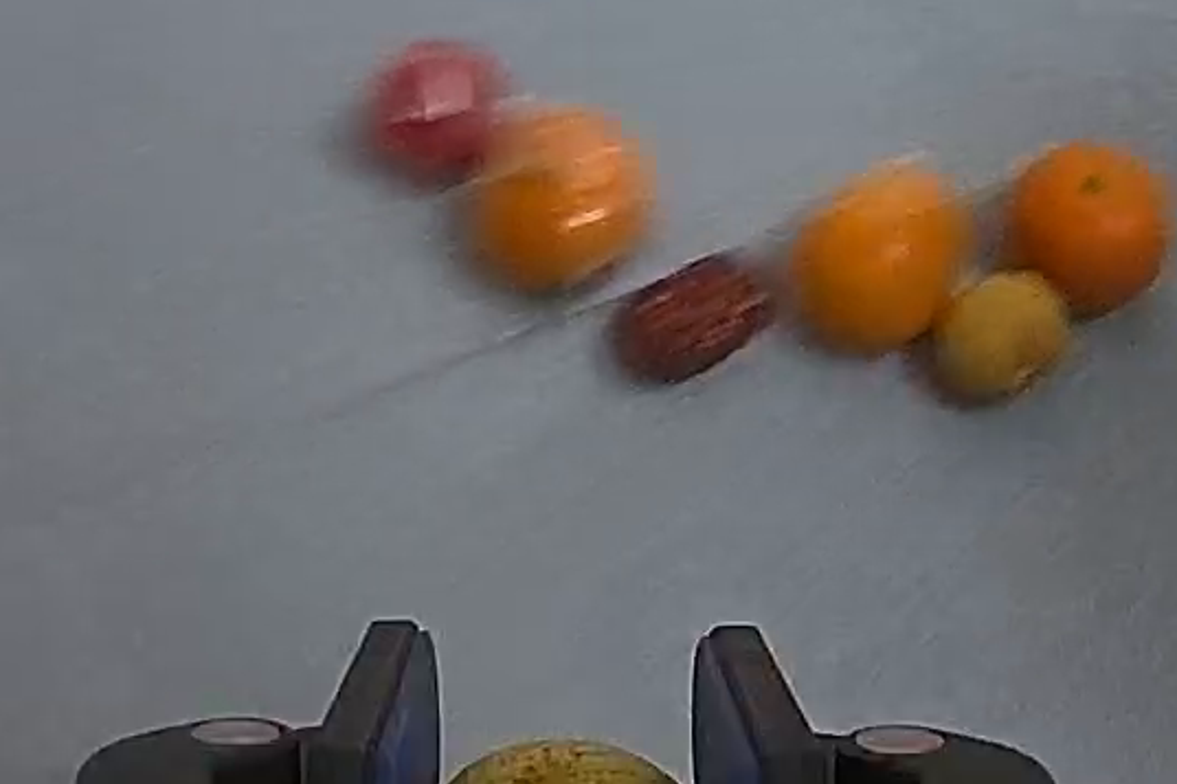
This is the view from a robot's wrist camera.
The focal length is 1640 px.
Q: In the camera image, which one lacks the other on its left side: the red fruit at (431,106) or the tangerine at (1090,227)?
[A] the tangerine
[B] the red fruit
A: [B]
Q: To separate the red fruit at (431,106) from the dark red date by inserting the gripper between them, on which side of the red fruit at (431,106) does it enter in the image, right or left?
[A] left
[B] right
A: [B]
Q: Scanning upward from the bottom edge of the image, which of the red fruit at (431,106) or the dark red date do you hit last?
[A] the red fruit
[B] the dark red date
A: [A]
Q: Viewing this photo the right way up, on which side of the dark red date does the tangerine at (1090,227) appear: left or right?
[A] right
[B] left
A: [A]
